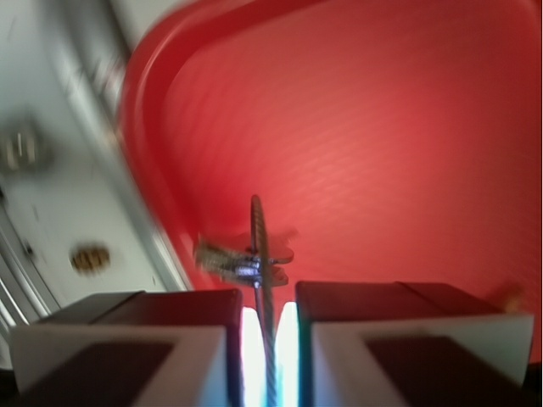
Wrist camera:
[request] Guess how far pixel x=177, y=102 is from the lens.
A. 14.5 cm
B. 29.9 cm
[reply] A
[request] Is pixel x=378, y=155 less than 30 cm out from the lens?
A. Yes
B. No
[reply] A
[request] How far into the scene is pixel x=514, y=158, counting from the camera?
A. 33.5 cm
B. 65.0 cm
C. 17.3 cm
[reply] C
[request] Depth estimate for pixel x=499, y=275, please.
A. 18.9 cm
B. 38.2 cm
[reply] A
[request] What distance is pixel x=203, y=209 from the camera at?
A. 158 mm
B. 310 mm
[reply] A
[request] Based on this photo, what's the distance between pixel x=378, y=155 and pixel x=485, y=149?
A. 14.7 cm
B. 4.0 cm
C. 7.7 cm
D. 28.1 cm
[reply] C
